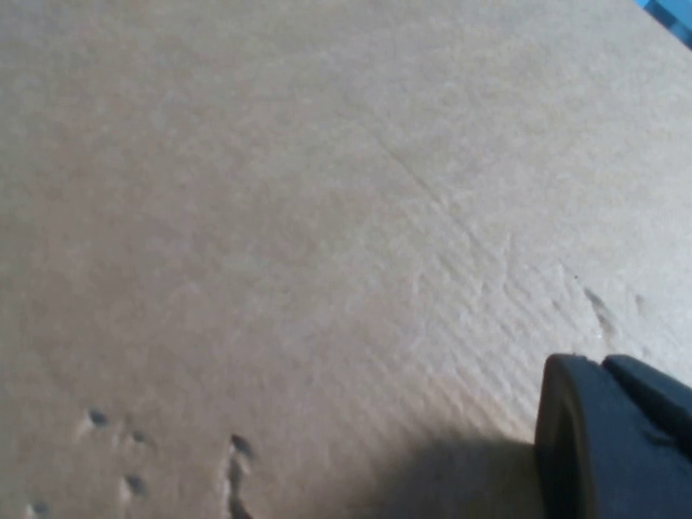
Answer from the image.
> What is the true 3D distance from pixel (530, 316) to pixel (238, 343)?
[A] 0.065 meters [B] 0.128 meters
[A]
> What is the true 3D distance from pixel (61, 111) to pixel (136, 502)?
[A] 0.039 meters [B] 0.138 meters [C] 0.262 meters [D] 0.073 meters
[D]
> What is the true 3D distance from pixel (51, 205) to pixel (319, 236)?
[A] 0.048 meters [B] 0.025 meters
[A]
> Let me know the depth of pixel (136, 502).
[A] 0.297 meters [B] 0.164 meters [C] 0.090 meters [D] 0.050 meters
[C]
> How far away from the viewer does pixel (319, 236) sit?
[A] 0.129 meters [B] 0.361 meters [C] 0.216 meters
[A]
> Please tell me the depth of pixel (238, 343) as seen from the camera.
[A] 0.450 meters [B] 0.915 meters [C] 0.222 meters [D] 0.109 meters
[D]
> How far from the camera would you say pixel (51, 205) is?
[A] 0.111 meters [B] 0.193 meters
[A]
